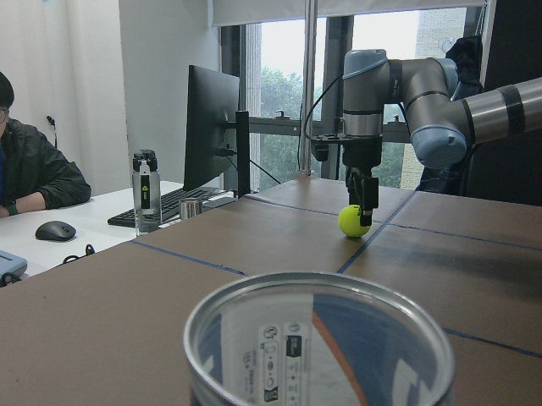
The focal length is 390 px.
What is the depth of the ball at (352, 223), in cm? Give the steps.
Physical size ≈ 6.5 cm
Endpoints: (345, 207), (359, 236)
Apparent size = √((359 − 345)² + (236 − 207)²) = 32 px
Distance = focal length × physical size ÷ apparent size = 390 × 6.5 ÷ 32 = 79.2 cm
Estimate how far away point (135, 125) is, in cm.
233.0
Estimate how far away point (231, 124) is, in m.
1.239
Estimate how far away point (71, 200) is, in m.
1.356
